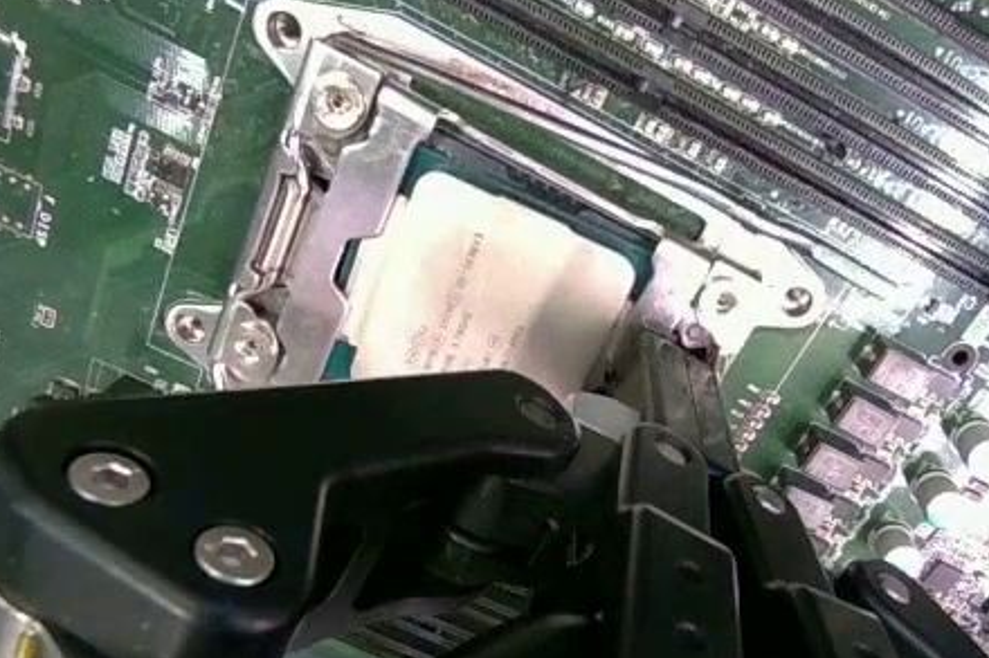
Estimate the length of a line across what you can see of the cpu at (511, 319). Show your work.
Real span ≈ 4.2 cm
Endpoints: (362, 260), (597, 354)
Span in the image = √((597 − 362)² + (354 − 260)²) = 253 px
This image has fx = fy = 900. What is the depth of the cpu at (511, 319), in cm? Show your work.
Depth = focal length × real span ÷ span in the image = 900 × 4.2 ÷ 253 = 14.9 cm
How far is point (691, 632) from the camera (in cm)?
8.3
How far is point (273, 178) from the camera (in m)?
0.145
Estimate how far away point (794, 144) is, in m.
0.142
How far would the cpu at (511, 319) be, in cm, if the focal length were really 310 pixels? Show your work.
Depth = focal length × real span ÷ span in the image = 310 × 4.2 ÷ 253 = 5.1 cm
